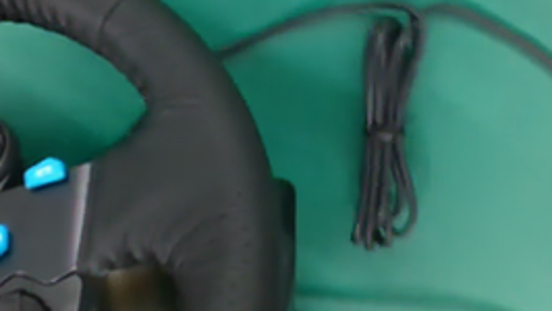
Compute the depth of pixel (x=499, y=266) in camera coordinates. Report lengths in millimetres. 438 millimetres
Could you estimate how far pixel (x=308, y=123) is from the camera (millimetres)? 431 millimetres
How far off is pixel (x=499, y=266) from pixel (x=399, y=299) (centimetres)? 4.8 centimetres
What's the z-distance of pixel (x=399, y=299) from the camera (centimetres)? 44.8 centimetres
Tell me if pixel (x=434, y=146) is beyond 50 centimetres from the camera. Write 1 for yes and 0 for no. 0
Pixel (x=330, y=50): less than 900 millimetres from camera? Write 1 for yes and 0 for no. 1
